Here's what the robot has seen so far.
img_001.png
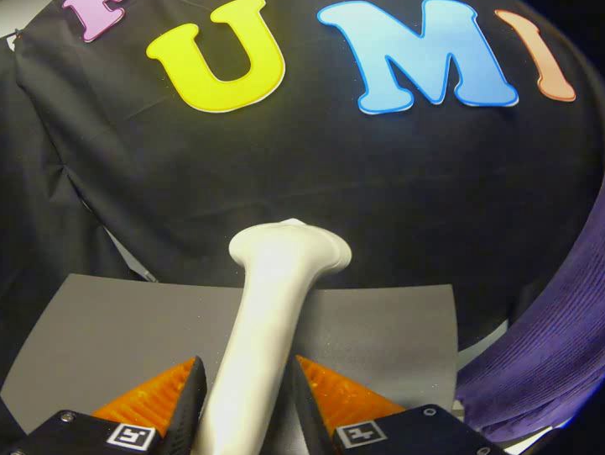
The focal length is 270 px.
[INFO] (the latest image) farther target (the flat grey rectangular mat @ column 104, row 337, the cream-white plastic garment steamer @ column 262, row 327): The flat grey rectangular mat.
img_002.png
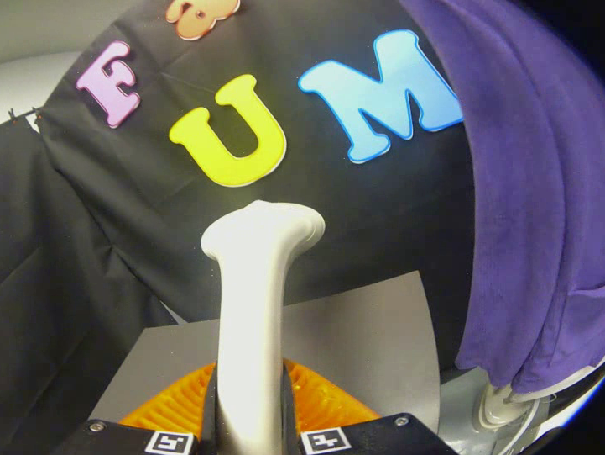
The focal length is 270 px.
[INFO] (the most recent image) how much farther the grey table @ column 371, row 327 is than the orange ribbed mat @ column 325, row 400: 17.2 cm.
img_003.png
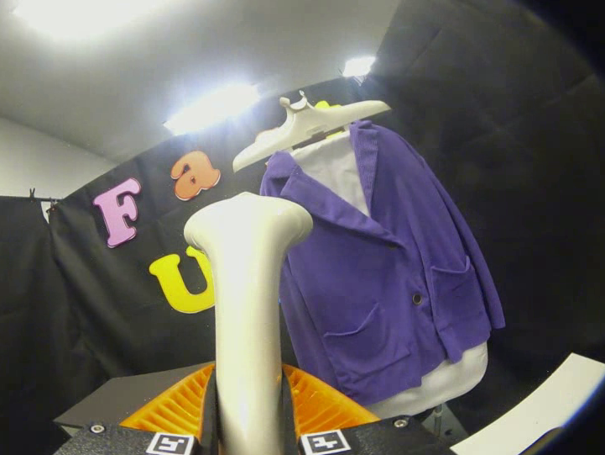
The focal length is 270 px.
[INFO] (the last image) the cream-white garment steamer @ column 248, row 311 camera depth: 12.4 cm.
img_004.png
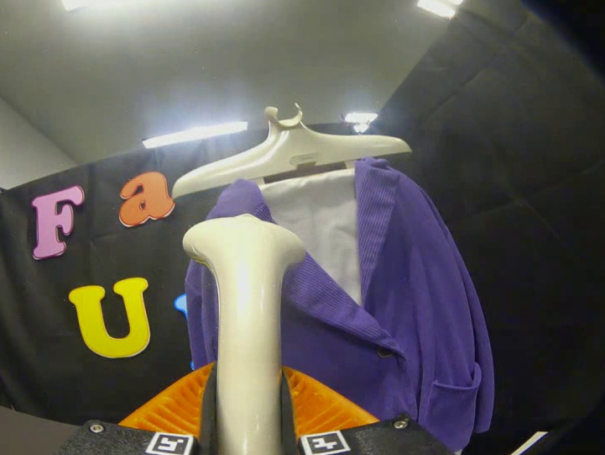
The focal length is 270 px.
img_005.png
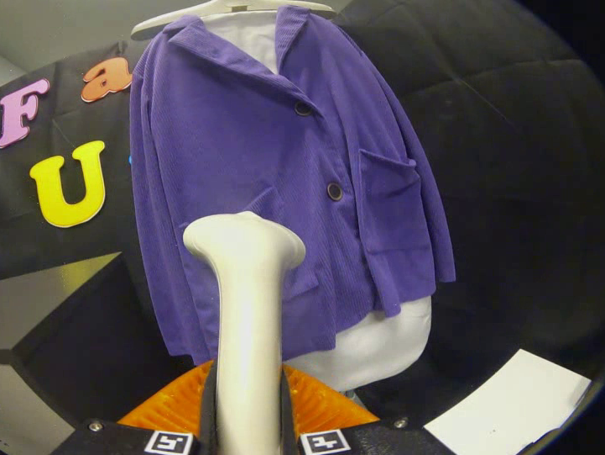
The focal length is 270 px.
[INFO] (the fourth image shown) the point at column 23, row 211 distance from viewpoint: 66.2 cm.
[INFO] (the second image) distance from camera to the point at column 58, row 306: 59.0 cm.
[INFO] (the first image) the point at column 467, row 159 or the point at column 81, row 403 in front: The point at column 81, row 403.
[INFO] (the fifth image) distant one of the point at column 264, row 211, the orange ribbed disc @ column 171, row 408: The point at column 264, row 211.
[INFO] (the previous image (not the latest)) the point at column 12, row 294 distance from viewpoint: 53.6 cm.
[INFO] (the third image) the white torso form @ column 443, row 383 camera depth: 44.7 cm.
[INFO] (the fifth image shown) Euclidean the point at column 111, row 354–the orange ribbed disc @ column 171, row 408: 21.3 cm.
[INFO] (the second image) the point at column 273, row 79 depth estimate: 59.6 cm.
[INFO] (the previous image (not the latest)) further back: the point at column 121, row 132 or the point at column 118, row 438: The point at column 121, row 132.
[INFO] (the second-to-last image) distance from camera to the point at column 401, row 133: 100.0 cm.
